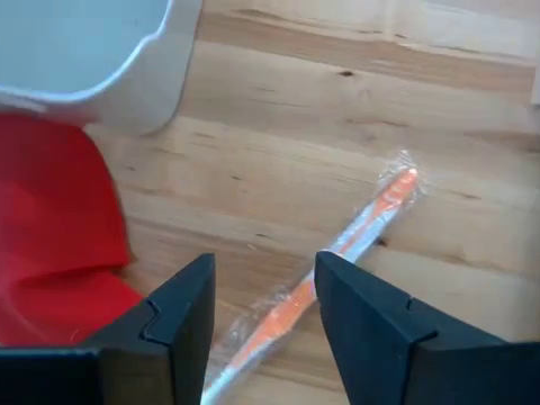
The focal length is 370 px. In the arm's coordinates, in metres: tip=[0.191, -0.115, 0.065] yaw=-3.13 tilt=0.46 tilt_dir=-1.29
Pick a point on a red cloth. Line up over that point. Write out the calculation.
Red cloth: pixel (17, 225)
Where the gripper would land: (277, 250)
Gap right in the picture ≈ -0.120 m
Gap up in the picture ≈ 0.011 m
Picture right, in the arm's axes = (cos(yaw), sin(yaw)) = (cos(-3.13), sin(-3.13)) = (-1.000, -0.012)
Picture up, in the arm's axes = (-sin(yaw), cos(yaw)) = (0.012, -1.000)
Move = gap right × picture right + gap up × picture up = -0.120 × (-1.000, -0.012) + 0.011 × (0.012, -1.000) = (0.120, -0.010) m
New position = tip + move = (0.191, -0.115) + (0.120, -0.010) = (0.311, -0.125) m
Distance to move = √(0.120² + (-0.010)²) = 0.120 m
Lined up to begin with (within 0.02 m)? 0.120 ≥ 0.02, so no
